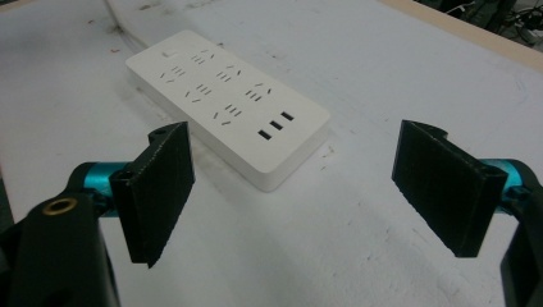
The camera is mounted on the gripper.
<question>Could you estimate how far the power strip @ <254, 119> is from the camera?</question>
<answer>About 24.1 cm.</answer>
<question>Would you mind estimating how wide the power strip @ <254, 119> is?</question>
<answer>About 8.9 cm.</answer>
